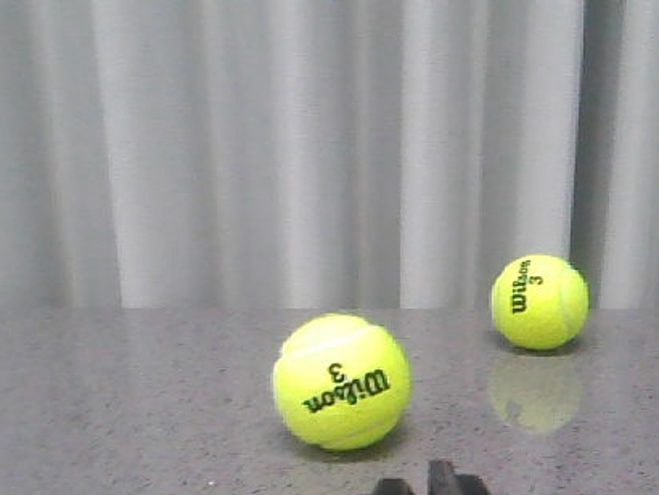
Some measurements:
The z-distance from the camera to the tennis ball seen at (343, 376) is 36.6 centimetres.
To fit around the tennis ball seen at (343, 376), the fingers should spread 6.7 centimetres.
